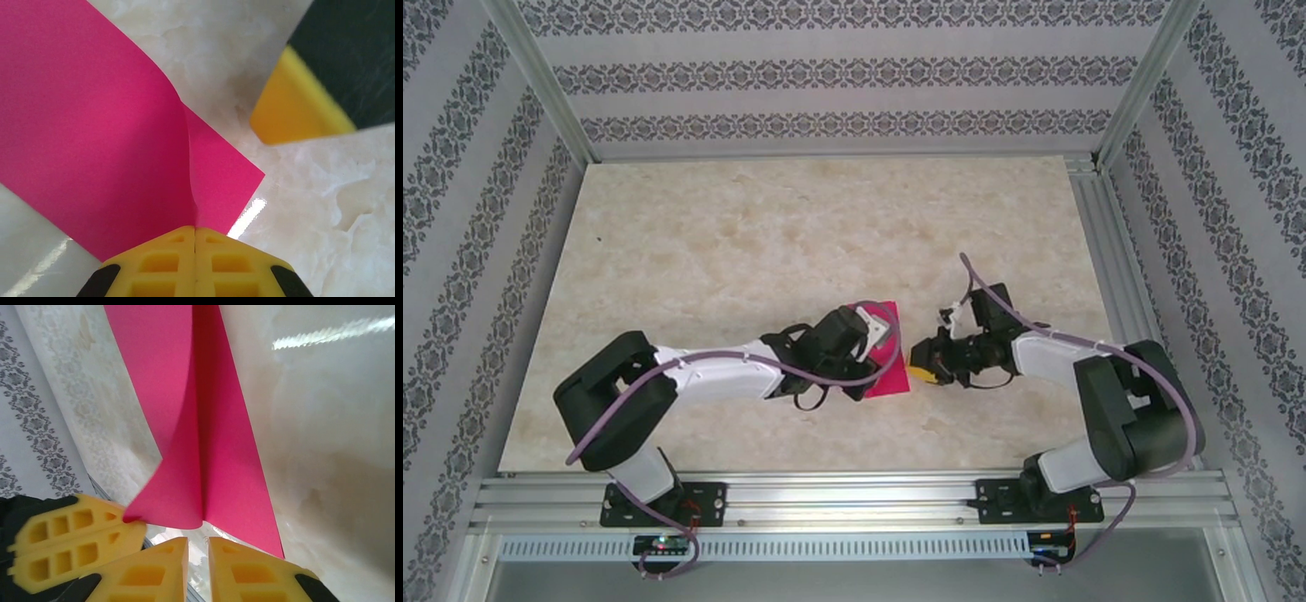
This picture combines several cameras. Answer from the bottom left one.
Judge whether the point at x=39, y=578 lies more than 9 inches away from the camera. no
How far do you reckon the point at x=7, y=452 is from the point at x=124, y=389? 23.6 inches
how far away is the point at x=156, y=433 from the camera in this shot 7.0 inches
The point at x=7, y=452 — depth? 24.1 inches
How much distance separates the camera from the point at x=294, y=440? 3.2 inches
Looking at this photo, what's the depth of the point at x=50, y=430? 25.8 inches
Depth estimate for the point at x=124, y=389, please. 7.7 inches
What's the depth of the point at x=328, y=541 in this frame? 3.4 inches
